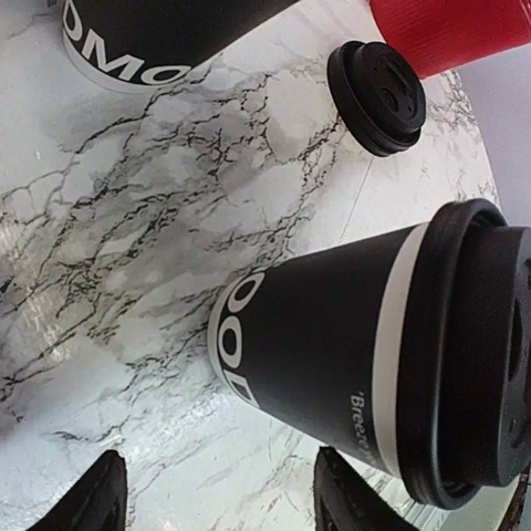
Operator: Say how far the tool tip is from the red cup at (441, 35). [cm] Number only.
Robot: 36.1
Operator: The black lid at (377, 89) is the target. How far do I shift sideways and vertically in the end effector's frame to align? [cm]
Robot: right by 10.4 / up by 10.9
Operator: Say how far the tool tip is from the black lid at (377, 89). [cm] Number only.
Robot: 23.3
